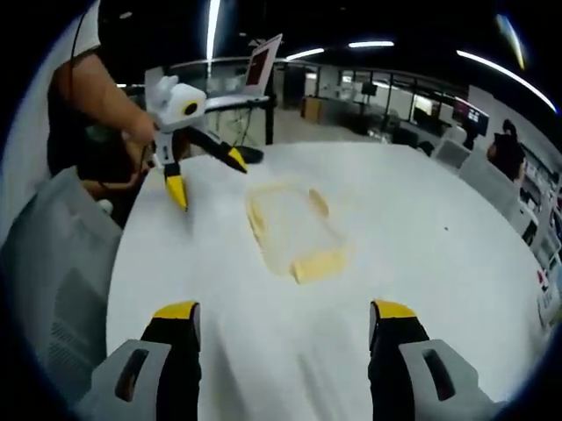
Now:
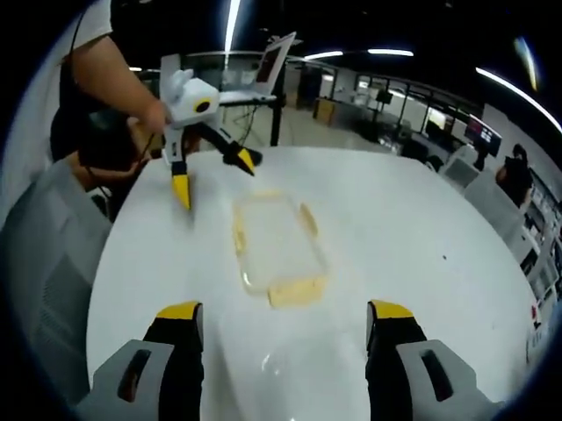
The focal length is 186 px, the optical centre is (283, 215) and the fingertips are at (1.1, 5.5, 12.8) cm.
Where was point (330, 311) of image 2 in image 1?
[353, 282]
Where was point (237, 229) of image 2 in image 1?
[255, 216]
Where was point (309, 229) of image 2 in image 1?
[320, 211]
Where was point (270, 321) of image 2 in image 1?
[298, 295]
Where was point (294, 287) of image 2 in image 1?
[317, 261]
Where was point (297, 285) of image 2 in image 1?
[319, 259]
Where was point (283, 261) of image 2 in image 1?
[301, 240]
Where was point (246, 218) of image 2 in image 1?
[262, 206]
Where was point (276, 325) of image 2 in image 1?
[304, 299]
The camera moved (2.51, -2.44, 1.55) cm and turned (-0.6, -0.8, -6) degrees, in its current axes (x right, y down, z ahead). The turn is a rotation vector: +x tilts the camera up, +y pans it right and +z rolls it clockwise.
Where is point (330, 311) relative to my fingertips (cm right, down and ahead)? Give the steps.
In image 1: (353, 282)
Lens distortion: too large to triangulate
Estimated depth: about 18.5 cm
Right of the camera: about 5.3 cm
Down from the camera: about 10.9 cm
Offset = (right, down, depth) - fingertips = (5.3, 10.9, 18.5) - (1.1, 5.5, 12.8) = (4.2, 5.4, 5.7) cm
Is that point where the fingertips would close? no
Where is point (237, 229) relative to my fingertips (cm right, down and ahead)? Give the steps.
In image 1: (255, 216)
Lens distortion: small
With the camera's turn undone = (255, 216) rotated by (0.6, 0.8, 6) degrees = (258, 211)
Shift in x = 258 - 237 = 21 px
Pixels from centre = 258 - 283 = -25 px
Depth = (focal length * move right - pixels from centre * move ahead) / shift = (186 * 2.51 - (-25) * 1.55) / 21 = (466.86 - (-38.75)) / 21 = 505.61 / 21 = 24.1 cm
Right of the camera = (x - centre x) * depth / focal length = (237 - 283) * 24.1 / 186 = -6.0 cm
Down from the camera = (y - centre y) * depth / focal length = (229 - 215) * 24.1 / 186 = 1.8 cm
Offset = (right, down, depth) - fingertips = (-6.0, 1.8, 24.1) - (1.1, 5.5, 12.8) = (-7.1, -3.7, 11.3) cm
Is that point where the fingertips would close? no
